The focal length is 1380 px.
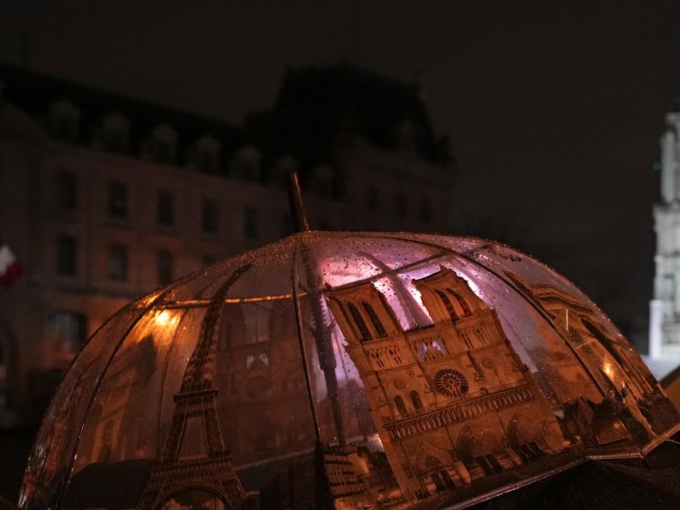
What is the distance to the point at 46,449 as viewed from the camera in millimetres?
4896

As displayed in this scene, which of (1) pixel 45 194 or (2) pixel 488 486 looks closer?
(2) pixel 488 486

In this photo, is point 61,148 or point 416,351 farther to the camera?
point 61,148

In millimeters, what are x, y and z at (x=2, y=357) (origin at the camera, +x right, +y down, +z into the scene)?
(-10091, 3066, 41277)

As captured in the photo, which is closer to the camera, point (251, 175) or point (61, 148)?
point (61, 148)

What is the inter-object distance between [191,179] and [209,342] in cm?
4592

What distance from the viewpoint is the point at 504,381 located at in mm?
4215

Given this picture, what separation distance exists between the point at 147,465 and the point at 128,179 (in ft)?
143

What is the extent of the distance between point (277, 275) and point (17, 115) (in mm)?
39868

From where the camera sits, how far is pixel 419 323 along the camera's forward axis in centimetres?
423

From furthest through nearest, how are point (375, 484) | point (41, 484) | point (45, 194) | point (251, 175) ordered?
point (251, 175)
point (45, 194)
point (41, 484)
point (375, 484)

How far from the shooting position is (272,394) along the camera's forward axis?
411 centimetres

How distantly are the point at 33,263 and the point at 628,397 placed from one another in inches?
1579

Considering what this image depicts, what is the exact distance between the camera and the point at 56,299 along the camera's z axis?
143 feet

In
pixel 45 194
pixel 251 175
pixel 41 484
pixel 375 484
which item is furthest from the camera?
pixel 251 175

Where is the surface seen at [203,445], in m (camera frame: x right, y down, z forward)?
(-0.41, 0.57, 4.09)

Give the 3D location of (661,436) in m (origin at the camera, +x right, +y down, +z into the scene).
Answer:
(1.07, 0.60, 4.57)

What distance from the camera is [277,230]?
5321 cm

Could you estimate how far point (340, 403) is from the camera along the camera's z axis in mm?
4031

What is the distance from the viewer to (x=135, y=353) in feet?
15.3

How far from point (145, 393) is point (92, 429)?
29 cm

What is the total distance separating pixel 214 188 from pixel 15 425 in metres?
17.2

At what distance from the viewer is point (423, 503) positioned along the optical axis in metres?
3.92
